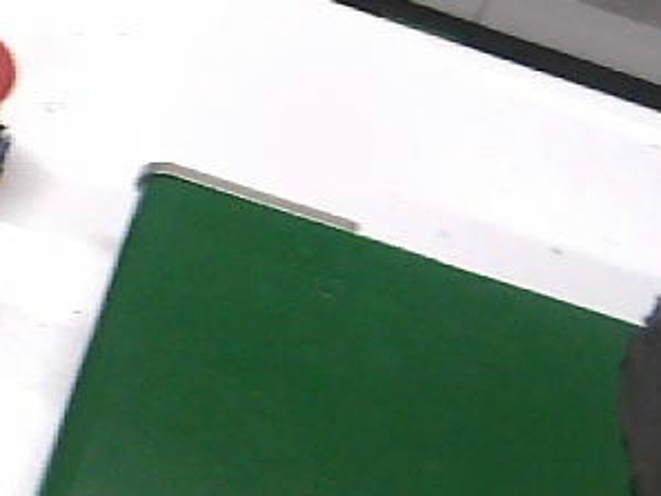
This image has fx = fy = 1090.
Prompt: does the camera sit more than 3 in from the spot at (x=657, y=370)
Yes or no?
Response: Yes

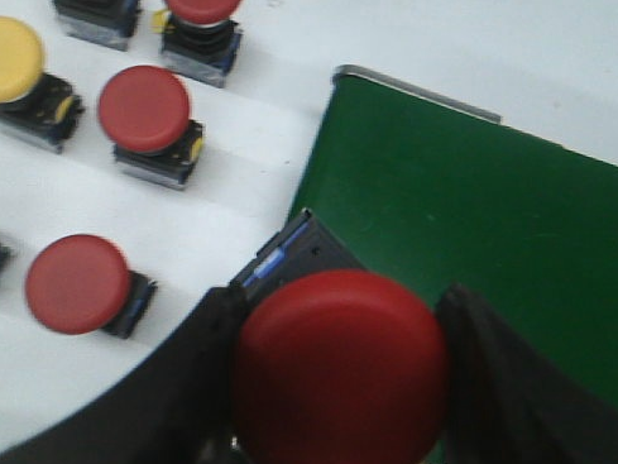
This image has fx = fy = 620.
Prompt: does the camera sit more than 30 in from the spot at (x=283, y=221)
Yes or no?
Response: No

